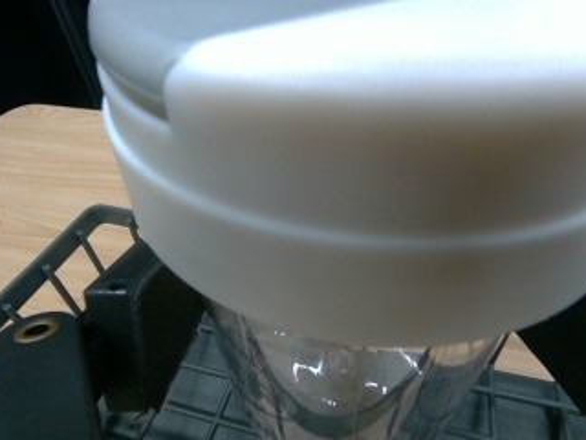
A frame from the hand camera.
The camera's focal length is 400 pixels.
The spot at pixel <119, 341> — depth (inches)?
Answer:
2.7 inches
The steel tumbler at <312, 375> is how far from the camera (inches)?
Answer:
not in the image
